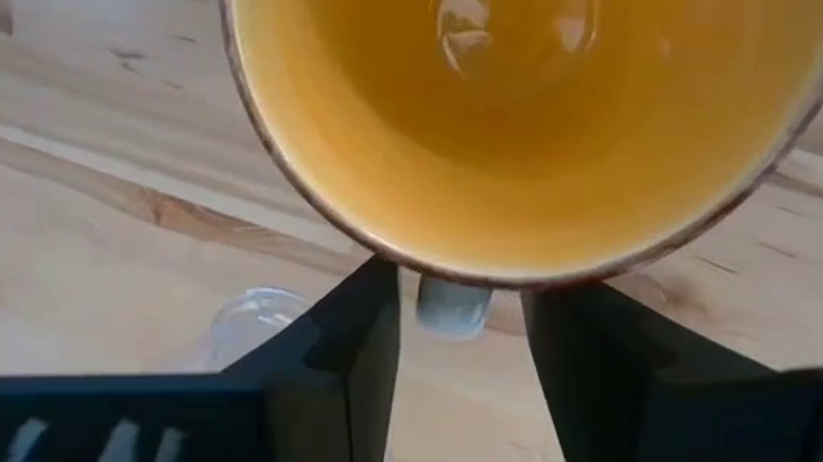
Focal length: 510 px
How do I reposition the tool tip sideways and up or down so it's aimed at the mug? Use cm.
2.4 right and 3.4 up
